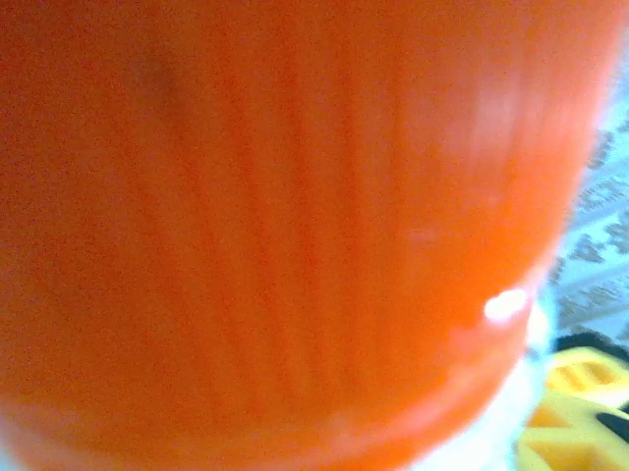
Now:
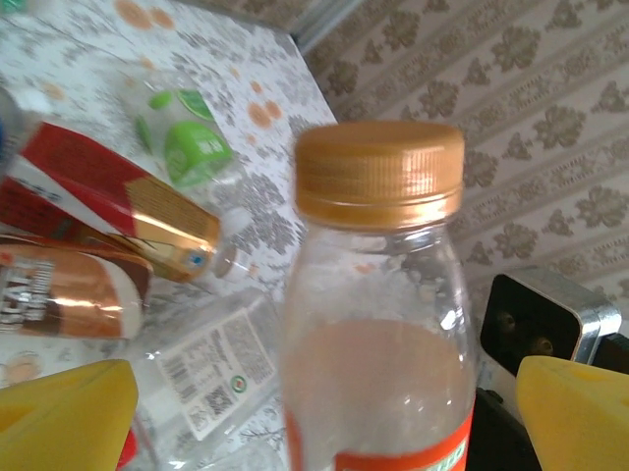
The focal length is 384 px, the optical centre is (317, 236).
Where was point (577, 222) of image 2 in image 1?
[608, 248]
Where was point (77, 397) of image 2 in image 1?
on the gripper
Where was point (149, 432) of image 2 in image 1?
out of view
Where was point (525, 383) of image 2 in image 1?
on the gripper
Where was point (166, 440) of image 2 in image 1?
out of view
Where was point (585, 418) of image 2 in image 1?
on the gripper
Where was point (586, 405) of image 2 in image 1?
on the gripper
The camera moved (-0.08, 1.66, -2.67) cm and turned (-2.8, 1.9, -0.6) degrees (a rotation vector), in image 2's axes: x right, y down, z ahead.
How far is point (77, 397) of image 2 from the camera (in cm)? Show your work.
Same point in image 1: it moves with the camera, so can't triangulate
Estimated depth ≈ 7.3 cm
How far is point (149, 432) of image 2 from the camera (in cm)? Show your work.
Same point in image 1: out of view, so can't triangulate
Estimated depth ≈ 22.5 cm
